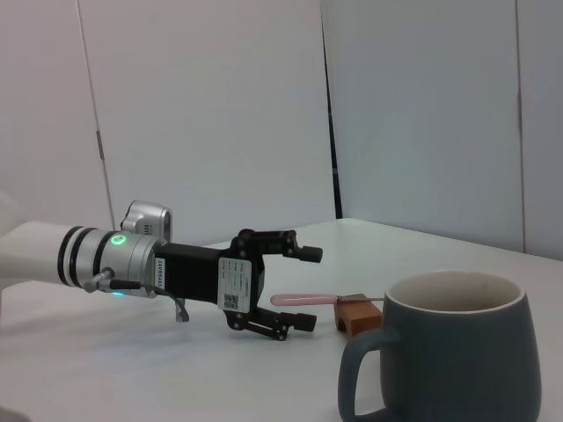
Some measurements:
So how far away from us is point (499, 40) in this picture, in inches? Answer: About 26.1 inches.
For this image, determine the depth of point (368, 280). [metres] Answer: Roughly 0.642 metres from the viewpoint.
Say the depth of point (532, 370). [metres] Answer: I'd say 0.294 metres.
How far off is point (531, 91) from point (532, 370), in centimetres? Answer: It comes to 44.3 centimetres.
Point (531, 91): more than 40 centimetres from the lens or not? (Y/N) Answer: Y
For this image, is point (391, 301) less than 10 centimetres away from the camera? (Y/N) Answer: N
